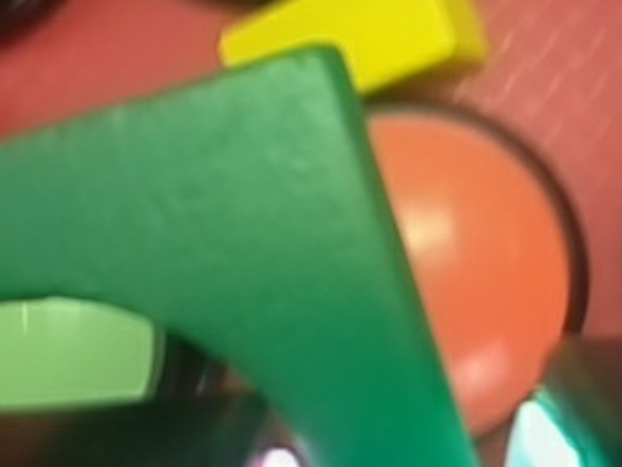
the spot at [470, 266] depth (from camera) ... 17 centimeters
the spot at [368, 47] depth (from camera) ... 18 centimeters
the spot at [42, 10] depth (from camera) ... 22 centimeters
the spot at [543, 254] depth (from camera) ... 17 centimeters
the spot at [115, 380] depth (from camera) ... 18 centimeters
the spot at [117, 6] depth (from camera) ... 22 centimeters
